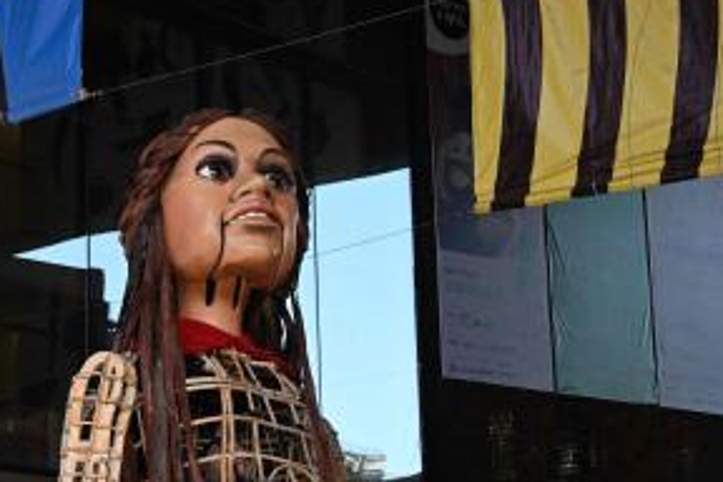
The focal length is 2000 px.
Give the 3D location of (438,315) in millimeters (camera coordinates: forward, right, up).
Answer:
(16401, 629, -608)

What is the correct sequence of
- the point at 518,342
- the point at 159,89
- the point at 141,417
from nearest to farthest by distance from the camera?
1. the point at 141,417
2. the point at 159,89
3. the point at 518,342

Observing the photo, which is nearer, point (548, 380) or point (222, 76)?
point (222, 76)

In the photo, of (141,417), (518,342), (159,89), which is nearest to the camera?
(141,417)

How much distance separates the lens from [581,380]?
17597mm

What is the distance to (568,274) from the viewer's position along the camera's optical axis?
17.7 metres

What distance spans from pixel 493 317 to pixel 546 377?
853 mm

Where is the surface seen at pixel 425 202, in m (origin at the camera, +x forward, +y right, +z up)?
(16.26, 0.52, 0.32)

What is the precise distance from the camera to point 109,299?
12839 mm

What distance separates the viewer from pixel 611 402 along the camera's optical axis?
17.8 m

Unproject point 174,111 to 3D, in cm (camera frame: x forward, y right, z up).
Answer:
(1381, -128, 88)

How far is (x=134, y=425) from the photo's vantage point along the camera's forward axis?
4.27 m

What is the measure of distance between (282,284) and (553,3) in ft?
7.04

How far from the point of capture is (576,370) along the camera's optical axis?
692 inches

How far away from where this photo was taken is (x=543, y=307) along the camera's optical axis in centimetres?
1734

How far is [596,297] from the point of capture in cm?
1791

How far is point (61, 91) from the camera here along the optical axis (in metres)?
6.51

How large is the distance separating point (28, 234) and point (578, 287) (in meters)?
6.48

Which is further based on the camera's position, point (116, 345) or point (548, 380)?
point (548, 380)

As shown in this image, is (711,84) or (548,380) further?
(548,380)

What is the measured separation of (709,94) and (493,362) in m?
10.9

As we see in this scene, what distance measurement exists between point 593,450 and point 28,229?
6704 mm

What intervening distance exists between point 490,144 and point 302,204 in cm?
185
